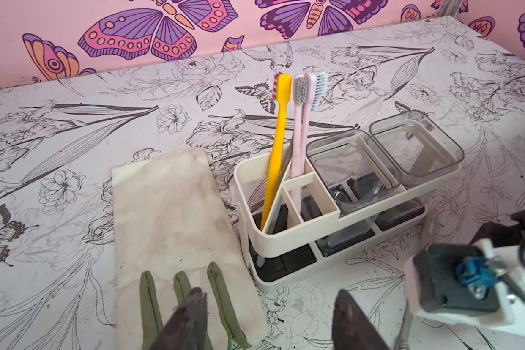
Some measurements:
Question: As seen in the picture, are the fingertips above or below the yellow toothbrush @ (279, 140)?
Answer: Below.

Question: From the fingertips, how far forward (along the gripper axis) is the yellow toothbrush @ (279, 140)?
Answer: 17.3 centimeters.

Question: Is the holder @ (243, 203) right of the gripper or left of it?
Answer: Left.

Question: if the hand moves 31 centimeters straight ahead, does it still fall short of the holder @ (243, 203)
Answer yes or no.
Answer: No.

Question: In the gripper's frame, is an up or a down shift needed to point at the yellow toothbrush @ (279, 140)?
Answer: Down.

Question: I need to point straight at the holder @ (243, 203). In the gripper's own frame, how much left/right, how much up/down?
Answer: Left by 2.3 centimeters / down by 6.1 centimeters.

